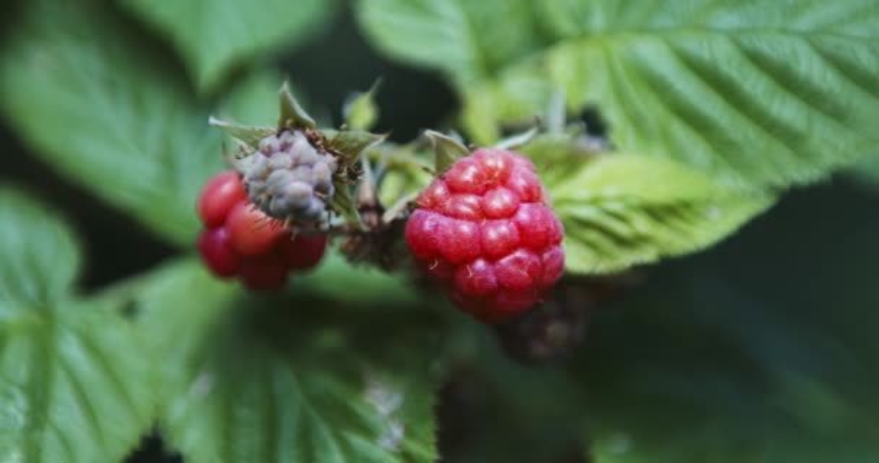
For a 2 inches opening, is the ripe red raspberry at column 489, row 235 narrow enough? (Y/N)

Y

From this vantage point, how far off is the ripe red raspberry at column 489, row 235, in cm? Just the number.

16.2

